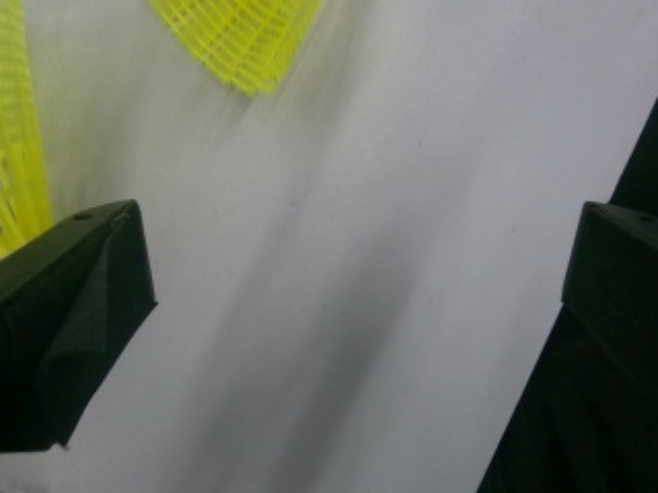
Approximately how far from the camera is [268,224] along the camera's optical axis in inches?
5.57

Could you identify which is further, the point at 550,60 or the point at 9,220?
the point at 550,60

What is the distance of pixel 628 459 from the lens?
0.16 metres

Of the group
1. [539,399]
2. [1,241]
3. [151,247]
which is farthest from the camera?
[539,399]

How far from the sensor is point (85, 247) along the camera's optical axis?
0.234 feet

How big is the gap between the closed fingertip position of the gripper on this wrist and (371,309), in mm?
47

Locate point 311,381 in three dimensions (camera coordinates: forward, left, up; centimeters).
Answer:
(14.6, 0.6, -4.4)

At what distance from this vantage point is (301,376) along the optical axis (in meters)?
0.14

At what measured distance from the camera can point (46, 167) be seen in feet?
0.43

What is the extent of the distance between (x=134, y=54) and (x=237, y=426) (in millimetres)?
119

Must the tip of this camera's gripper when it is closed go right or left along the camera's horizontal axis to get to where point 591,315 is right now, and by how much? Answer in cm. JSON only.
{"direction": "right", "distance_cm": 4.5}

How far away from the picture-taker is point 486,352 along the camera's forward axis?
153mm

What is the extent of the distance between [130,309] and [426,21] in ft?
0.41

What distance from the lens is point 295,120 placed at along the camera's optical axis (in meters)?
0.14

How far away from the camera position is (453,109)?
0.484ft

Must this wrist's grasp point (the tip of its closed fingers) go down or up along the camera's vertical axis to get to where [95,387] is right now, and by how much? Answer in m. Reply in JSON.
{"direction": "down", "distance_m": 0.028}

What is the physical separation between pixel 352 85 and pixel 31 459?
0.15 meters

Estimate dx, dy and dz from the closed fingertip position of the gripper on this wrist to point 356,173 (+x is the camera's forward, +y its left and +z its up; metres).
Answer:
(0.037, -0.002, 0.019)

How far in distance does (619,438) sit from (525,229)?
0.09 metres

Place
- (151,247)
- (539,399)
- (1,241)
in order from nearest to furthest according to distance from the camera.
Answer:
(1,241), (151,247), (539,399)

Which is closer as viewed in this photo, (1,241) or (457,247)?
(1,241)

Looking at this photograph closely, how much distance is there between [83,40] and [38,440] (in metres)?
0.12

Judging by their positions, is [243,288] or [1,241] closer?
[1,241]

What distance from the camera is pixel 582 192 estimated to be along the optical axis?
0.509 feet

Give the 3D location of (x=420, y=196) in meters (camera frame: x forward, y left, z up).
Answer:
(0.148, -0.030, 0.017)

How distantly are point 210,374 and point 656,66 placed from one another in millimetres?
188

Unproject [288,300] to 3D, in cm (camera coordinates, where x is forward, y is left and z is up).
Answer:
(14.3, 1.3, -1.7)
